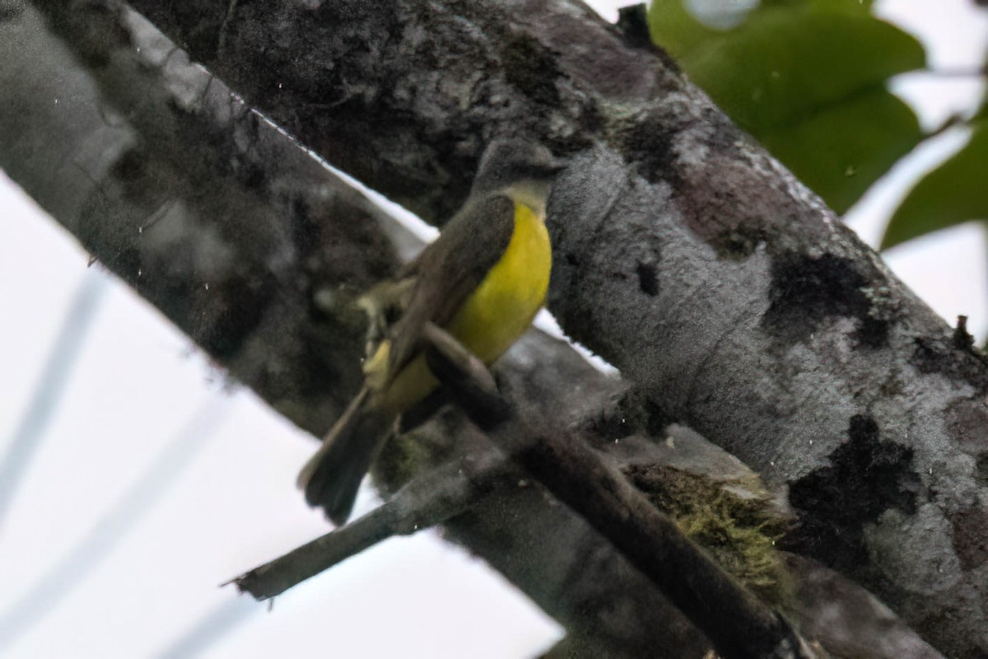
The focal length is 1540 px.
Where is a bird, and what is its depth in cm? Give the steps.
Location: (445, 296)
Endpoints: (312, 504), (549, 151)
Size in the image = sqrt((549 - 312)**2 + (504 - 151)**2) = 425 px
True size ~ 15.1 cm
Depth = focal length * true size / size in the image = 1540 * 15.1 / 425 = 54.7 cm
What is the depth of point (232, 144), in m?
0.56
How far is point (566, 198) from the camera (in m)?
0.67
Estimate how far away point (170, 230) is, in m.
0.52
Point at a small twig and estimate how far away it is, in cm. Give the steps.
Location: (381, 524)
Endpoints: (241, 591), (505, 462)
Size in the image = sqrt((505 - 241)**2 + (591 - 462)**2) = 294 px
True size ~ 9.4 cm
Depth = focal length * true size / size in the image = 1540 * 9.4 / 294 = 49.2 cm
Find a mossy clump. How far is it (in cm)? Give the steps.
Location: (723, 524)
Endpoints: (626, 466), (790, 581)
Size in the image = sqrt((790 - 626)**2 + (581 - 466)**2) = 200 px
True size ~ 8.0 cm
Depth = focal length * true size / size in the image = 1540 * 8.0 / 200 = 61.6 cm
